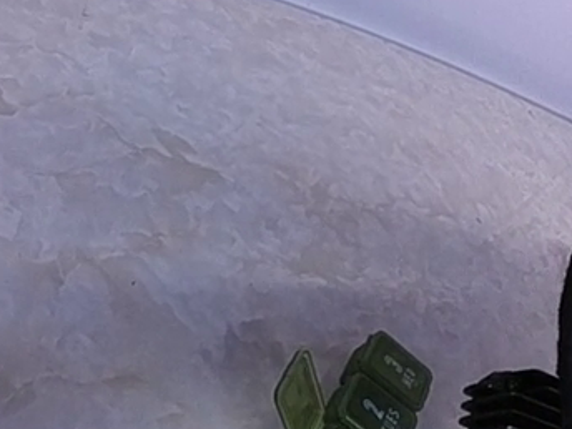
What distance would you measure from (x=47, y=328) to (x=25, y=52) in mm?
175

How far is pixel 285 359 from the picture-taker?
0.281 metres

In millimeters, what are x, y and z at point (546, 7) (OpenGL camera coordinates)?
(300, 240, -606)

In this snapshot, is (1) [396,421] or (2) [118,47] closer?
(1) [396,421]

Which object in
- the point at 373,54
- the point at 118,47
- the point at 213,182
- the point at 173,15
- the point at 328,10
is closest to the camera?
the point at 213,182

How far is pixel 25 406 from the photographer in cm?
20.5

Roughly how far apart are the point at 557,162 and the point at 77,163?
0.529 meters

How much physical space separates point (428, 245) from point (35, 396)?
27.5 centimetres

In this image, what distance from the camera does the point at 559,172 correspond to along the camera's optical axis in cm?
60.4

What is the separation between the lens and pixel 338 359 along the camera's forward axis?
29.8 centimetres

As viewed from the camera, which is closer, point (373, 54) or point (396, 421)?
point (396, 421)

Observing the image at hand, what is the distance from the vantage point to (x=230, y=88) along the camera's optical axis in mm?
388

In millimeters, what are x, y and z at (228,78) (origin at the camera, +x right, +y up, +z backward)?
(-39, 92, -393)

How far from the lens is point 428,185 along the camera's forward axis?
44.1 centimetres

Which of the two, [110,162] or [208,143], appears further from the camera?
[208,143]

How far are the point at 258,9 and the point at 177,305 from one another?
29.7cm

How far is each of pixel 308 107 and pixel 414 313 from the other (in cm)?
16.7

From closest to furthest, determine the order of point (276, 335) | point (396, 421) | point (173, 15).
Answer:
point (396, 421)
point (276, 335)
point (173, 15)

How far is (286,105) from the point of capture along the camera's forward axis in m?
0.409

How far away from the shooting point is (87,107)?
314mm

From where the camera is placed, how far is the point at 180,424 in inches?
9.22

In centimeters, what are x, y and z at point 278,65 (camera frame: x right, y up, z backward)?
(-0.5, 11.2, -43.5)

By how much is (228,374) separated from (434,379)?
0.430ft
